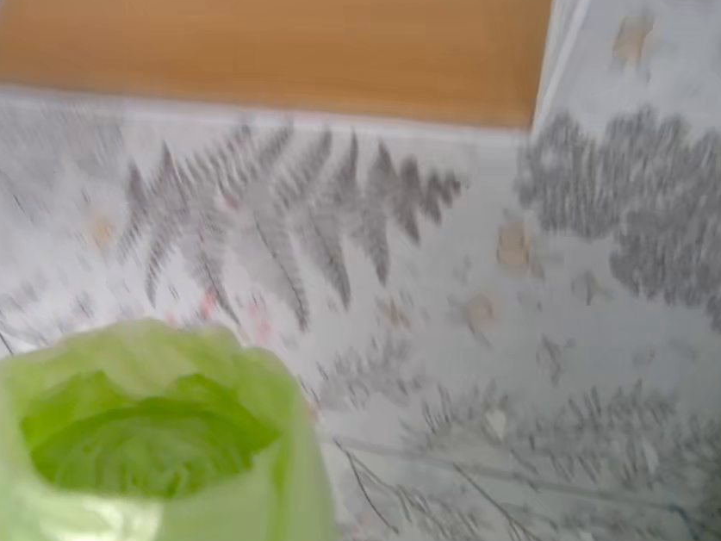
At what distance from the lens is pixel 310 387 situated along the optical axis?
244 millimetres

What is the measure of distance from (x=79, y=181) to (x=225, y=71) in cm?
9.1

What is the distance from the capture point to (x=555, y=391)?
0.244 m

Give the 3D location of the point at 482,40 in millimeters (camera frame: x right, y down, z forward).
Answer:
(46, -90, 275)

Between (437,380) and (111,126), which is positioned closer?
(437,380)

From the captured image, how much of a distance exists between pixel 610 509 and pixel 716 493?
31 mm

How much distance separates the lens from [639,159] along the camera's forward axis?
0.888 feet

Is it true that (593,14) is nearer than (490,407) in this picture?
No

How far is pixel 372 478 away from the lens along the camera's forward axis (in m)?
0.234

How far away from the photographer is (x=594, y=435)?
0.786 feet

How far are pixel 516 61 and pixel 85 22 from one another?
212 mm

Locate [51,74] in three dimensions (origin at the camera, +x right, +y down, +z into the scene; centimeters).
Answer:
(-16.5, -10.1, 28.3)

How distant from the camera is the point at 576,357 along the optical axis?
9.75 inches

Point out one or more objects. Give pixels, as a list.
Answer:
- light green roll (156, 527)

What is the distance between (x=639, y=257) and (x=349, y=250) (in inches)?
4.05

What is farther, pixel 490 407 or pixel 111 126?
pixel 111 126

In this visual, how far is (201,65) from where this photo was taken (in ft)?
0.918

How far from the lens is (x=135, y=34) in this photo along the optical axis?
287 mm
